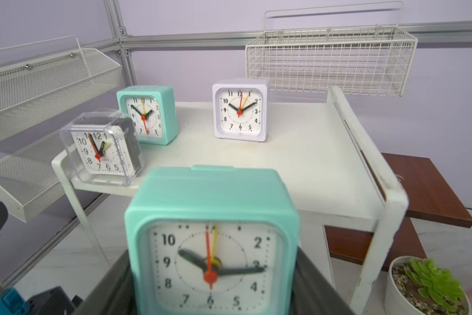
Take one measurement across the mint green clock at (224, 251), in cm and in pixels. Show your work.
True size ~ 5.5 cm
Edges: (129, 251), (296, 251)
Size in pixels = 296 - 129 = 167 px
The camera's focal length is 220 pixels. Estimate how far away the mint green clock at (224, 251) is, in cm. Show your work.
Depth = focal length * true size / size in pixels = 220 * 5.5 / 167 = 7.2 cm
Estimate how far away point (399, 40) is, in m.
0.327
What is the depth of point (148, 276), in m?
0.076
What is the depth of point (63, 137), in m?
0.201
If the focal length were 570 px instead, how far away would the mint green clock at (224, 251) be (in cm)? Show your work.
Depth = focal length * true size / size in pixels = 570 * 5.5 / 167 = 18.8 cm
